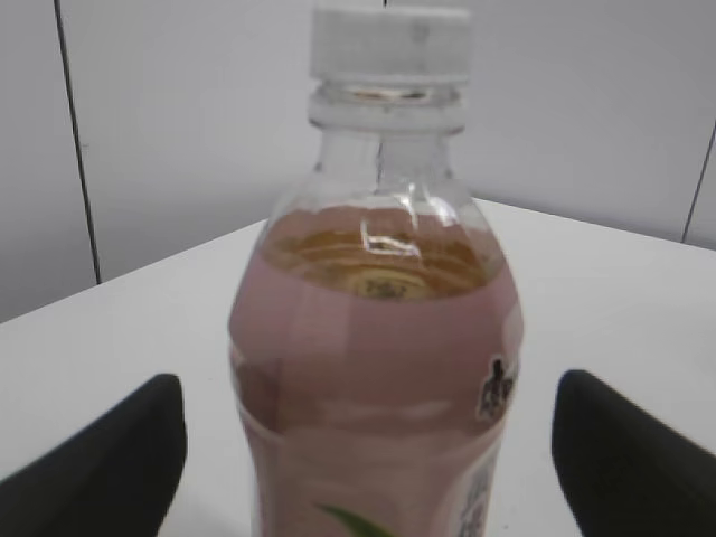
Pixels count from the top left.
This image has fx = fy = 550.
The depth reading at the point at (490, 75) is 666 mm.
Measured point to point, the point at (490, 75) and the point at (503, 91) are 25 mm apart.
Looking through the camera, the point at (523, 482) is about 279 mm away.
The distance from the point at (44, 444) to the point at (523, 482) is 252 mm.
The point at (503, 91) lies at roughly 664 mm from the camera.
